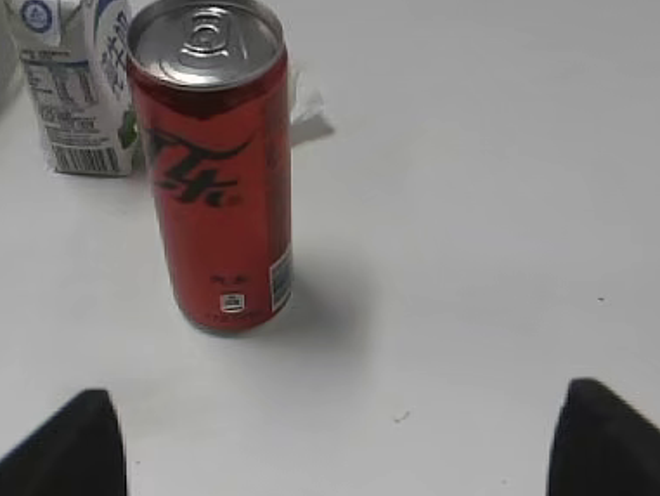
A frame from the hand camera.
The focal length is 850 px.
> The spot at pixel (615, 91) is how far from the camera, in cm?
I'd say 50.4 cm.
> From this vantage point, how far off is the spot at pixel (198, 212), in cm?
Roughly 32.2 cm.
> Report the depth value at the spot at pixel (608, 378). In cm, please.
It's 37.7 cm away.
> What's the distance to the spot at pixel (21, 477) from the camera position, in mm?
The depth is 93 mm.
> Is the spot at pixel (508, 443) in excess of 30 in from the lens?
no
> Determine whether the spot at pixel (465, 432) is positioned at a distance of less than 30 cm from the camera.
no
